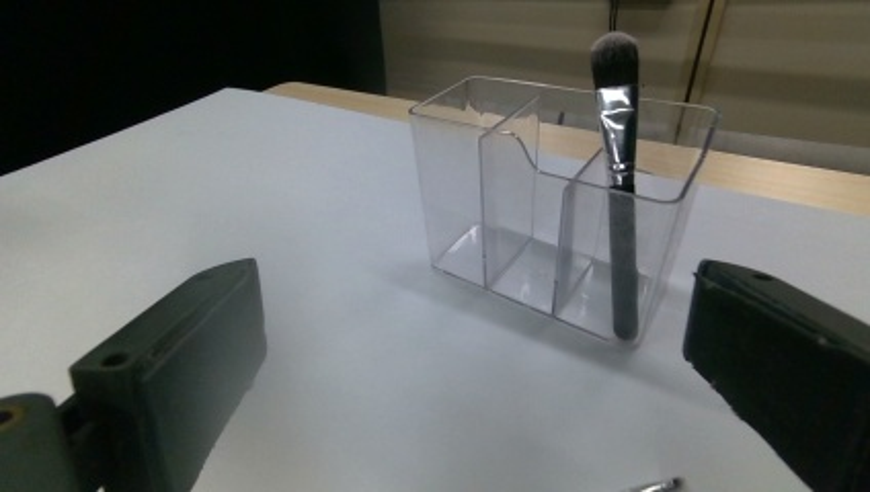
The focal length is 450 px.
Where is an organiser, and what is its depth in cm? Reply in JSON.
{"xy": [520, 199], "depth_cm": 20.3}
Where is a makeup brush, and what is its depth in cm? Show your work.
Position in the image: (614, 48)
Edge pixels: (614, 31), (614, 333)
Size in the image = 333 - 31 = 302 px
True size ≈ 14.0 cm
Distance from the camera = focal length × true size / size in the image = 450 × 14.0 / 302 = 20.9 cm
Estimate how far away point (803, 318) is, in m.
0.066
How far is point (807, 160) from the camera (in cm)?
121.0
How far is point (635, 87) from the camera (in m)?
0.201
